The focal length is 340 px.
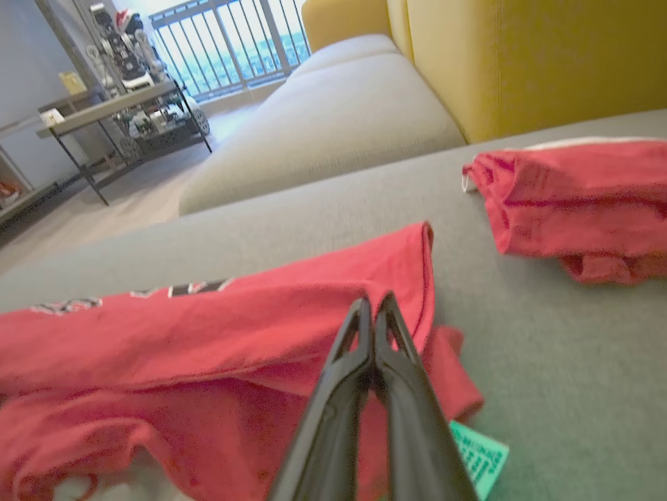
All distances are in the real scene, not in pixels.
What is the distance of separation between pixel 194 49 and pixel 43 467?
14.380 feet

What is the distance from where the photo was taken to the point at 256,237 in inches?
12.96

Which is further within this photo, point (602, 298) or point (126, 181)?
point (126, 181)

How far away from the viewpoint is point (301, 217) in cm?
33.7

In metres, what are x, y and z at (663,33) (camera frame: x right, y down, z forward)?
(0.429, -0.287, 0.408)

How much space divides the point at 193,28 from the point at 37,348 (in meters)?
4.304

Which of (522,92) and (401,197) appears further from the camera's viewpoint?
(522,92)

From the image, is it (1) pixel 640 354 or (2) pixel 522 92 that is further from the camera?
(2) pixel 522 92

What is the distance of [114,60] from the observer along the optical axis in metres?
2.627

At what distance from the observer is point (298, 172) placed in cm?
61.7

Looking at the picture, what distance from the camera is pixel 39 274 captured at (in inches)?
17.41

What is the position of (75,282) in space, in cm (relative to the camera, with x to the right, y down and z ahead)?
(-26.8, 3.4, 37.8)

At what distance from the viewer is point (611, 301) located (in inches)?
6.37

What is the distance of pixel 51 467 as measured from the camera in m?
0.136

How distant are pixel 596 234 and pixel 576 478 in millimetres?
115

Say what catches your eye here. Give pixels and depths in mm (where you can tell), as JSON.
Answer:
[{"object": "green tag", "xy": [479, 463]}, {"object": "red garment", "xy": [619, 202], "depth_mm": 159}]

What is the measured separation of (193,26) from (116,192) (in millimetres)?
2282

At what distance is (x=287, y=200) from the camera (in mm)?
389
